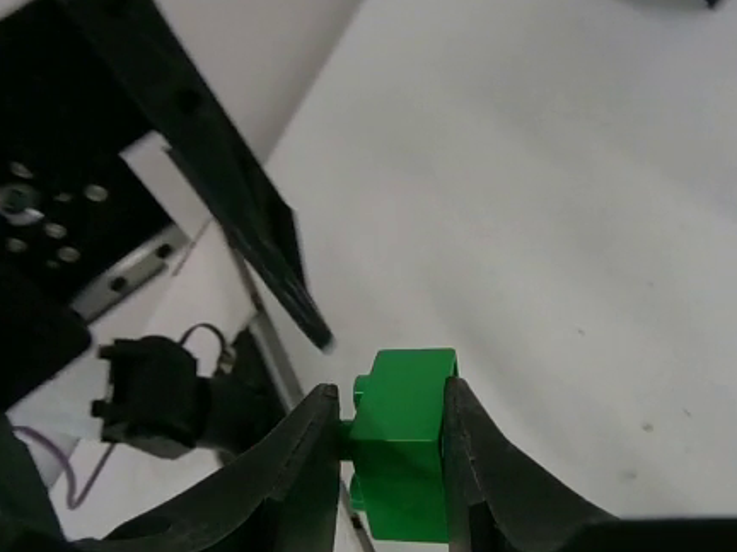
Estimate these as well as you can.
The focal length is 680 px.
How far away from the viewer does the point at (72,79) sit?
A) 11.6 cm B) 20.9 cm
B) 20.9 cm
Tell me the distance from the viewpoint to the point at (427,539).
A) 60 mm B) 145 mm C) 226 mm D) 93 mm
B) 145 mm
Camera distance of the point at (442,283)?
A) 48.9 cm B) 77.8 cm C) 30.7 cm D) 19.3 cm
A) 48.9 cm
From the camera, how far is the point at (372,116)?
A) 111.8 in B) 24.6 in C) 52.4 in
B) 24.6 in
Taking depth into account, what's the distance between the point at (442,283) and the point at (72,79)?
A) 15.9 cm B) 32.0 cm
B) 32.0 cm
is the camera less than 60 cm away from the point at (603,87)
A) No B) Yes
B) Yes
